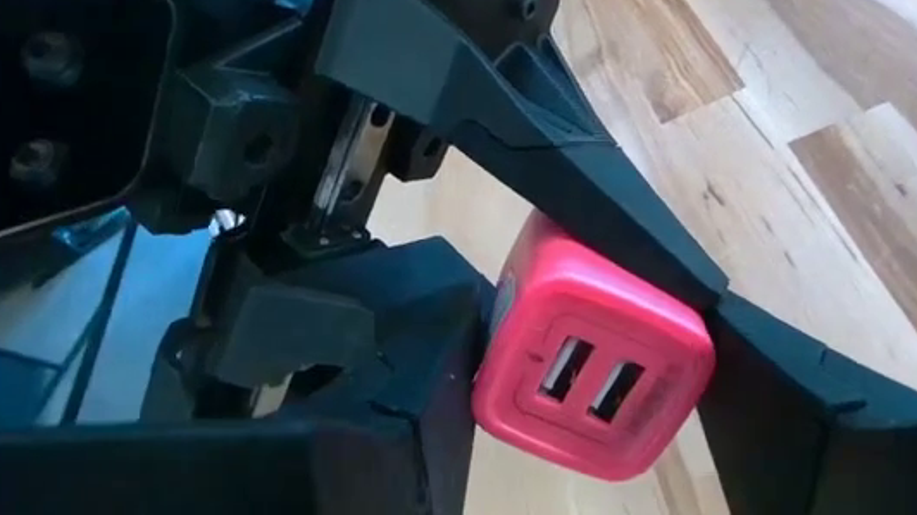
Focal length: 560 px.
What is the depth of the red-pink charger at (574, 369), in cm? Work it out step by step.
Real size ≈ 3.2 cm
Edge pixels: (524, 450), (634, 275)
Apparent size = √((634 − 524)² + (450 − 275)²) = 207 px
Depth = focal length × real size ÷ apparent size = 560 × 3.2 ÷ 207 = 8.7 cm
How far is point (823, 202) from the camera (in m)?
0.221
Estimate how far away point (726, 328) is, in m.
0.083
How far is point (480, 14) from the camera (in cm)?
10.7
